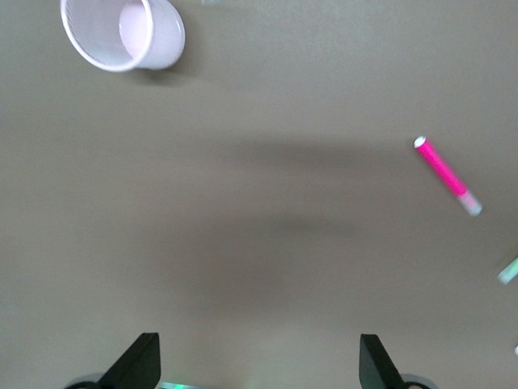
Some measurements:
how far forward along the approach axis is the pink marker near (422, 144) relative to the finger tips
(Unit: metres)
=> 0.272 metres
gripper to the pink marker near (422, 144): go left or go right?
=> right
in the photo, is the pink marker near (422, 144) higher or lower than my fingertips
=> higher
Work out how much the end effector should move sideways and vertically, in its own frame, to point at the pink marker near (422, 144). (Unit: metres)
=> right 0.186 metres and up 0.125 metres
